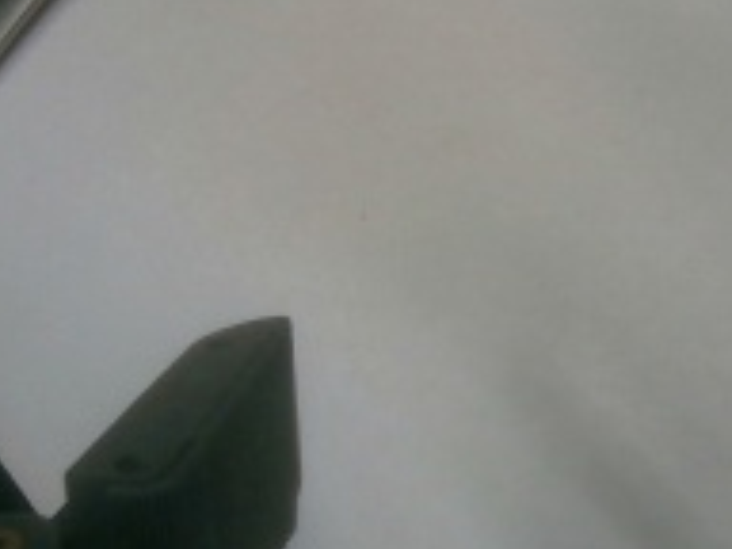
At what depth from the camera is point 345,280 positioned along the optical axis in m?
0.18

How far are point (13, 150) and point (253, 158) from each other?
5.8 cm

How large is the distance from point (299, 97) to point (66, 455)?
0.09 m

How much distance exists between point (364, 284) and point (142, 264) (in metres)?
0.05

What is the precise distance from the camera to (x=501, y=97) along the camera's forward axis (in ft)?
0.60

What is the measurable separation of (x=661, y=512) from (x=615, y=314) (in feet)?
0.13

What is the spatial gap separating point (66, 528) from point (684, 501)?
0.12 meters

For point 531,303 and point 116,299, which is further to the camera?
point 116,299

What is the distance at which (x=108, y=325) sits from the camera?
18.8cm

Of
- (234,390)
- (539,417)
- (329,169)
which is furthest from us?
(329,169)

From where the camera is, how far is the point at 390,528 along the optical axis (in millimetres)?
161

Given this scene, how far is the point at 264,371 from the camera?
0.09m

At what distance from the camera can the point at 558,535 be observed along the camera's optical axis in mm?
153

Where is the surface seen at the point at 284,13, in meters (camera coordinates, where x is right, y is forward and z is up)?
(-0.018, 0.203, 0.061)

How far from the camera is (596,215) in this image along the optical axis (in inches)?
6.71

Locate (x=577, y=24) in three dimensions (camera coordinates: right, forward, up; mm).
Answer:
(48, 185, 56)

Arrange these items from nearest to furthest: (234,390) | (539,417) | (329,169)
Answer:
(234,390), (539,417), (329,169)

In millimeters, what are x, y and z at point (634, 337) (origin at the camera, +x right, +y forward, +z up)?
(54, 161, -13)

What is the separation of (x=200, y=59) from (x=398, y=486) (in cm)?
11.0

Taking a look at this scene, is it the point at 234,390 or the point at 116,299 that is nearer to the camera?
the point at 234,390

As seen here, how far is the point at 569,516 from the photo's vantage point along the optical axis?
15.4 cm

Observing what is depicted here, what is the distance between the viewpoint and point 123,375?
0.602 feet

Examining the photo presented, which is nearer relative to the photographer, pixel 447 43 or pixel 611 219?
pixel 611 219
